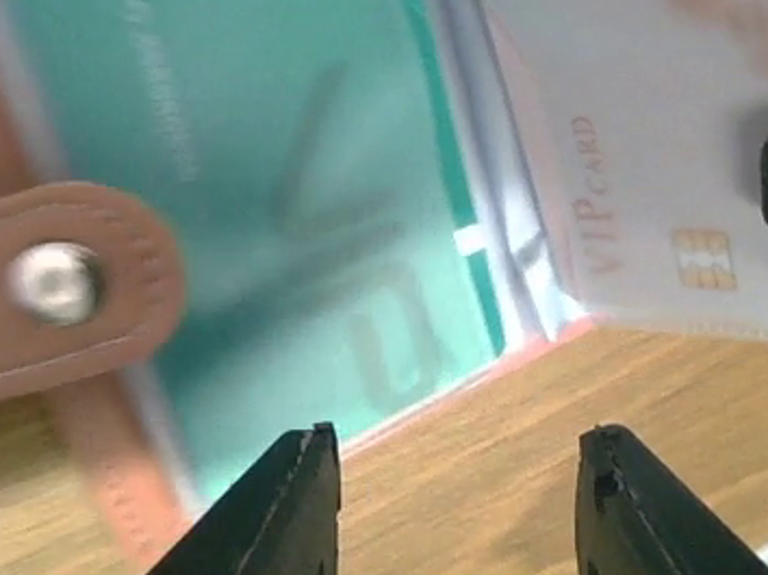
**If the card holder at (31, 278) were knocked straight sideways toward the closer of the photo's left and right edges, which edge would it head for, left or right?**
left

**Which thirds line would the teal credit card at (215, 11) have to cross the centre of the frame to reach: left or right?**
right

